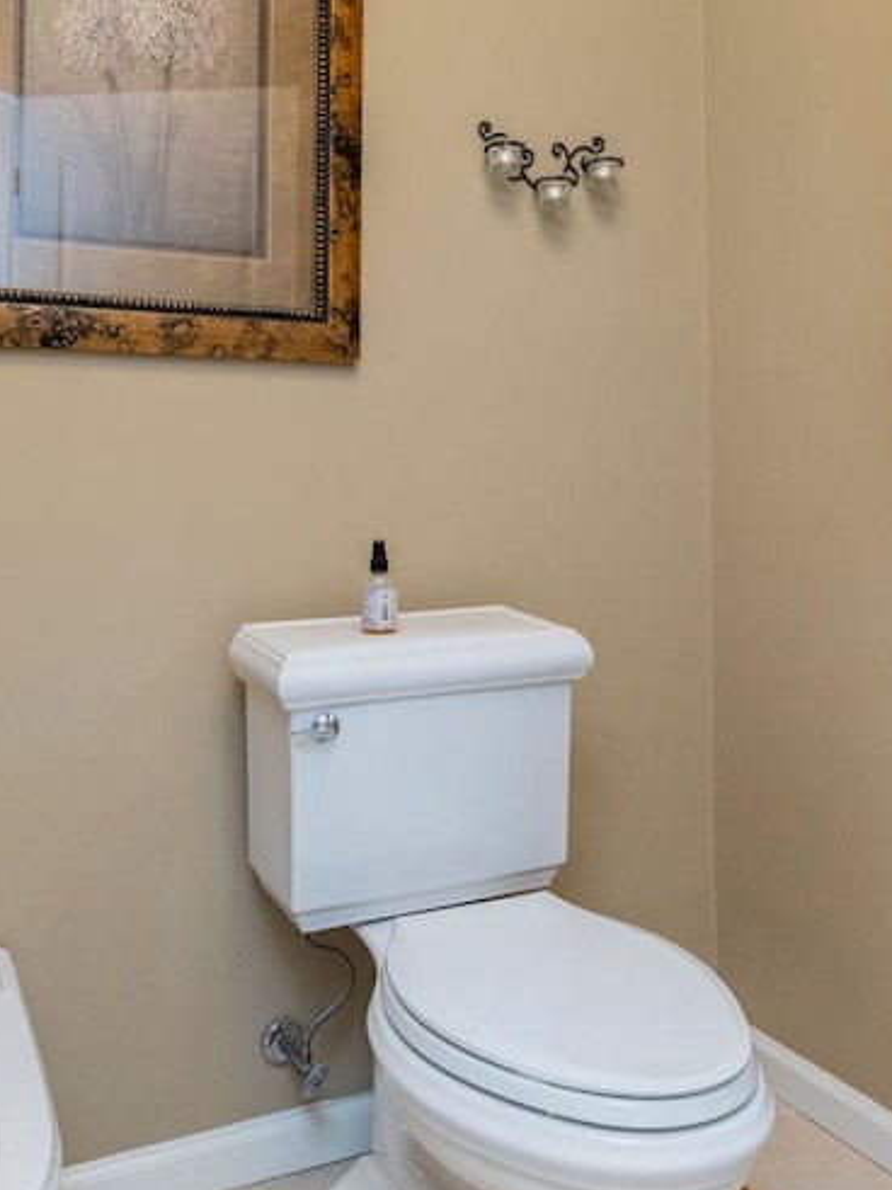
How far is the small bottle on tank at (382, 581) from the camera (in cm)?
155.1
